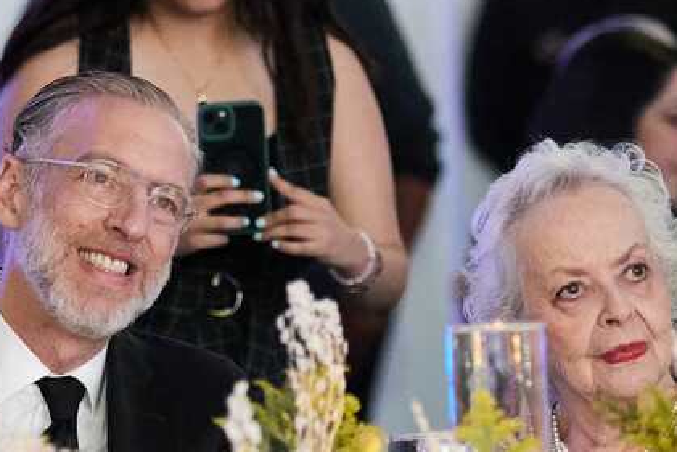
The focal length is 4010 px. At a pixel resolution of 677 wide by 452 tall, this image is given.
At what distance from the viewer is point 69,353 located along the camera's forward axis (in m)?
5.02

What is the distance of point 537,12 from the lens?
1054 cm

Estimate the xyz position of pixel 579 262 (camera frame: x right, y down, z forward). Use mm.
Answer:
(307, 47, 5108)

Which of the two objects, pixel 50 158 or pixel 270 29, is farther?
pixel 270 29

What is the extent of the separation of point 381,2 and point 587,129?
524 millimetres

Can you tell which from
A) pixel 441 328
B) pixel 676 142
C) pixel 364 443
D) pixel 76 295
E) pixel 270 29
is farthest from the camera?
pixel 441 328

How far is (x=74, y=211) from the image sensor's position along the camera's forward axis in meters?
5.07

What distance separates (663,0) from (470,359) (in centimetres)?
716

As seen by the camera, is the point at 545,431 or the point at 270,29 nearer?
the point at 545,431

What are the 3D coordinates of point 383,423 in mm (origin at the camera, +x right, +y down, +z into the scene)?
(119, 523, 10597)

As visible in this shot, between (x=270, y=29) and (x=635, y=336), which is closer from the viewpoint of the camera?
(x=635, y=336)

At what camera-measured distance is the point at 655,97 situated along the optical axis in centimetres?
807

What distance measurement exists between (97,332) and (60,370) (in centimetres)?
11

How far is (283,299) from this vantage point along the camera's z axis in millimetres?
6069

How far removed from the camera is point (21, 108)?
17.7 feet

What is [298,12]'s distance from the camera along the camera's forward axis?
6071mm

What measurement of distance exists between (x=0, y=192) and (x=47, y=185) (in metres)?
0.14

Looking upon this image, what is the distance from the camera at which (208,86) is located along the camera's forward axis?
6.03m

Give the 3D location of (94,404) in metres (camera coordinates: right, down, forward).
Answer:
(-0.30, 0.22, 4.98)

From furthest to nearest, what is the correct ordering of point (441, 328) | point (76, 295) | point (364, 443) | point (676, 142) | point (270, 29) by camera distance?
1. point (441, 328)
2. point (676, 142)
3. point (270, 29)
4. point (76, 295)
5. point (364, 443)

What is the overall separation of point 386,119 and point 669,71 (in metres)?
0.70

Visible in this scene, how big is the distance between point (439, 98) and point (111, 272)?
5.87 metres

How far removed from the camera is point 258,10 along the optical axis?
607cm
